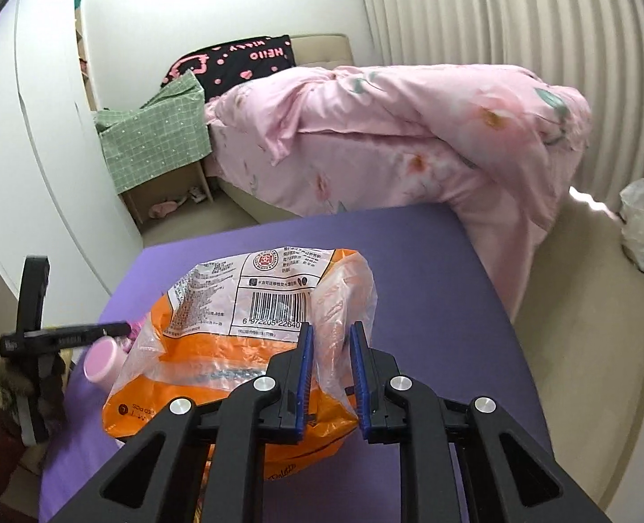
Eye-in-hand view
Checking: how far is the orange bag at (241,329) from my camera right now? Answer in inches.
5.3 inches
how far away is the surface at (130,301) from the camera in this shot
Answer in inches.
13.4 inches
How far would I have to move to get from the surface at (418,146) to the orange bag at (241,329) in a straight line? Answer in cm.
38.7 centimeters
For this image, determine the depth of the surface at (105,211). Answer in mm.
951 millimeters
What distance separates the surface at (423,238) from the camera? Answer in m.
0.326 meters
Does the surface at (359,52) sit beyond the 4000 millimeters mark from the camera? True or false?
False
